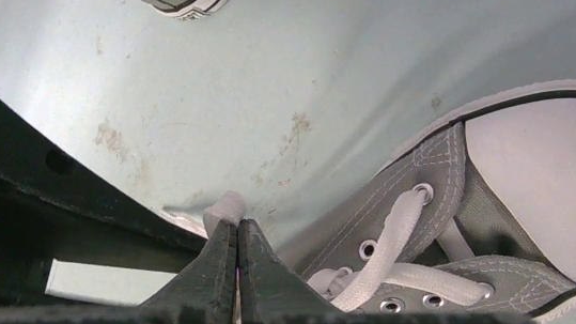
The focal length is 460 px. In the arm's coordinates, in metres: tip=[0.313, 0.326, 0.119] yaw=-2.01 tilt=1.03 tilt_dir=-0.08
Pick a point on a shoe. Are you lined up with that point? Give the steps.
Shoe: at (523, 193)
Spot straight below the gripper: (318, 215)
Error right in the image: about 0.081 m
Error up in the image: about 0.009 m
Image right, in the arm's axes = (cos(yaw), sin(yaw)) = (cos(-2.01), sin(-2.01)) = (-0.425, -0.905)
Image up, in the arm's axes = (-sin(yaw), cos(yaw)) = (0.905, -0.425)
Move = error right * image right + error up * image up = 0.081 * (-0.425, -0.905) + 0.009 * (0.905, -0.425) = (-0.026, -0.077) m
New position = tip + move = (0.313, 0.326) + (-0.026, -0.077) = (0.287, 0.249) m
Distance to move = sqrt((-0.026)^2 + (-0.077)^2) = 0.081 m
Lined up (within 0.02 m)? 0.081 >= 0.02, so no
